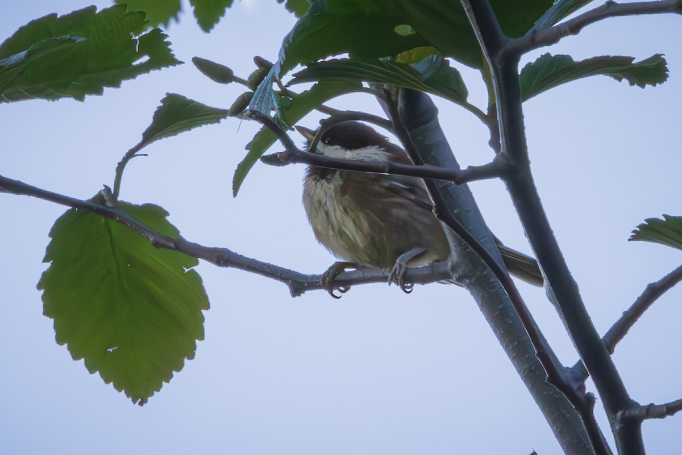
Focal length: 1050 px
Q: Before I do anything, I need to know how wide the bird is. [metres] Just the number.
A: 0.063
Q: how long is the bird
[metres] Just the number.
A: 0.120
